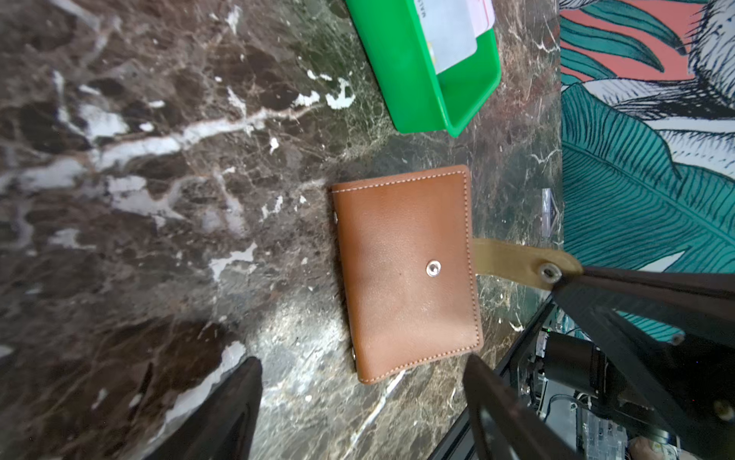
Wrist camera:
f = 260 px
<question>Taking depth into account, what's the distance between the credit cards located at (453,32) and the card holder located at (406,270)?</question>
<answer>approx. 5.0in</answer>
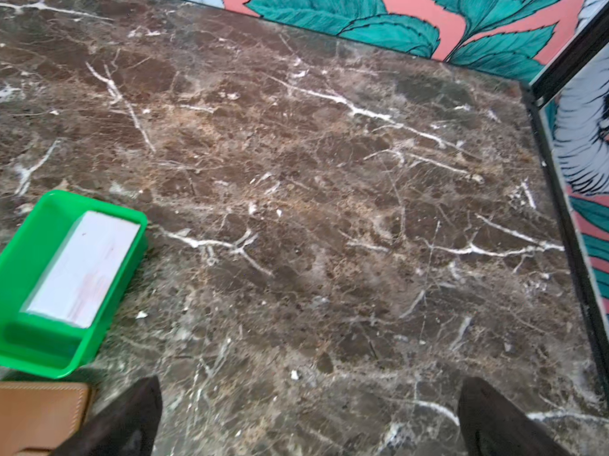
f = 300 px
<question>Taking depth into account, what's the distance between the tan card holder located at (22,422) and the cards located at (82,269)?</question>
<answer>approx. 4.3in</answer>
